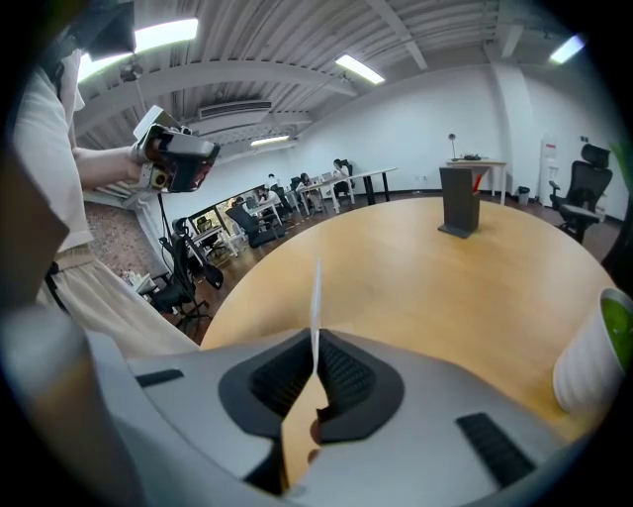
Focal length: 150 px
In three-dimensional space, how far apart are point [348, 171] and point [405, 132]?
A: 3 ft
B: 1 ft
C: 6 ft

C

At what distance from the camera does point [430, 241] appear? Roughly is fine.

1 ft

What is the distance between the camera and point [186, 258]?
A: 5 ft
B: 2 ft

A

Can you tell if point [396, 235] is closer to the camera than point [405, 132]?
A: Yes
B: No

A

